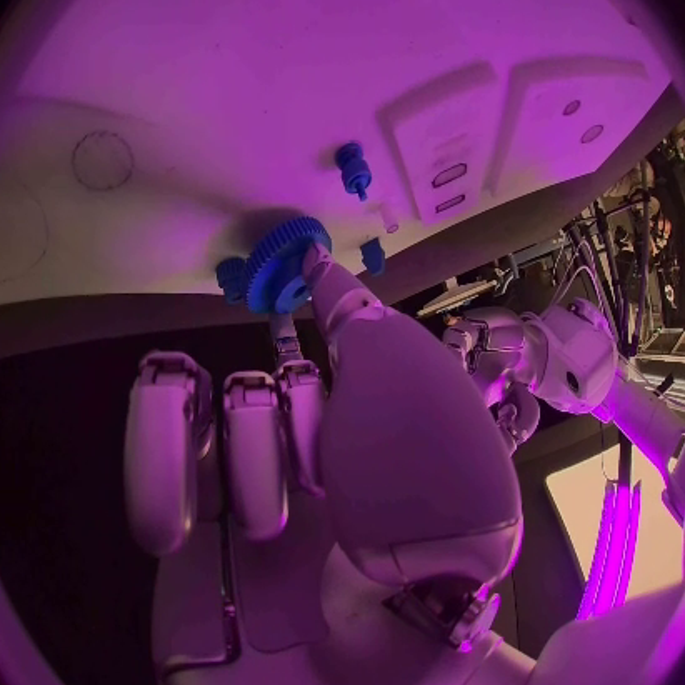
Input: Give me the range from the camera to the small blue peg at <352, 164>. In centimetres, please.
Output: About 9 cm.
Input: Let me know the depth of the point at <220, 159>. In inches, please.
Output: About 3 in.
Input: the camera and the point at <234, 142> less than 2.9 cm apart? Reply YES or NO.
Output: NO.
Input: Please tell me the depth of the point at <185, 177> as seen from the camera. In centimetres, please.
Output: About 7 cm.
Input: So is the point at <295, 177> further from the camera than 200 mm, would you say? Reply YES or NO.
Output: NO.
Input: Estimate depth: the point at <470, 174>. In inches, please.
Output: About 5 in.
